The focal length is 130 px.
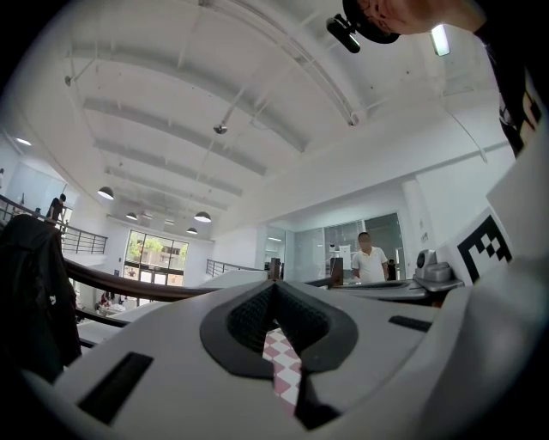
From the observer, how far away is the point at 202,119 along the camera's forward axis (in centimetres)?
221.1

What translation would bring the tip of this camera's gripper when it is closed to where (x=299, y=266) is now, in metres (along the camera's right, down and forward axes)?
(0.919, 1.669, 4.256)

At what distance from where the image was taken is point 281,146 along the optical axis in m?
2.872

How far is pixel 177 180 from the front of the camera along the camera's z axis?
4.017 m

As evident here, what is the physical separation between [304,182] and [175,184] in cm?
475.0

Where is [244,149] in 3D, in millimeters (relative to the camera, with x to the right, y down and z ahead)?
(-746, -1776, 3093)

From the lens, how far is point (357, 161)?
5.647 feet

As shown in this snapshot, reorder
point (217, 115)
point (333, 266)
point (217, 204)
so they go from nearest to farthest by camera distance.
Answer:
point (333, 266) < point (217, 115) < point (217, 204)

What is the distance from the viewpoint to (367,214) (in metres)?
2.924

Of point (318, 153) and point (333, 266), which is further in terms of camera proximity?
point (318, 153)

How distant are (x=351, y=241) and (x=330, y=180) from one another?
7.261ft

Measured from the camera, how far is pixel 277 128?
2254 millimetres

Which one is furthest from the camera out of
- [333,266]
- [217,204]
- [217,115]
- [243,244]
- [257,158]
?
[217,204]

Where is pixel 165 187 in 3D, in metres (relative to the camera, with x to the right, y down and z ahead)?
(-4.366, -1.227, 4.240)

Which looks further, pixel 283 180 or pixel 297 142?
pixel 283 180

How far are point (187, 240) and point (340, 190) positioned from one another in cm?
708.3

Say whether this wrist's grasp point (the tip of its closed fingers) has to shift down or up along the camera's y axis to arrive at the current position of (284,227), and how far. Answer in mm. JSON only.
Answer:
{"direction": "down", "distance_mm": 270}

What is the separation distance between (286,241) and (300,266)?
105.4 cm

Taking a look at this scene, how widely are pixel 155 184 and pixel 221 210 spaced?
312.3 centimetres

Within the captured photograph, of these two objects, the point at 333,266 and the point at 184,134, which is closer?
the point at 333,266

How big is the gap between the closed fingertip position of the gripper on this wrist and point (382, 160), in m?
2.175

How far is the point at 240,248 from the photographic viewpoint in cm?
437.5

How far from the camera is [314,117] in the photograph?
2.027 m

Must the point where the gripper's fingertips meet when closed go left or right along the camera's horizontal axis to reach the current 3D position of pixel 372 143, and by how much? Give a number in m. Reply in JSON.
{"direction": "right", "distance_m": 1.530}

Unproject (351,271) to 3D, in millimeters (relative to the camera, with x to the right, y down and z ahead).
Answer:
(2124, 1473, 3081)

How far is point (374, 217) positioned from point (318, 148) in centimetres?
245.0

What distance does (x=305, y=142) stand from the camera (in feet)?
8.617
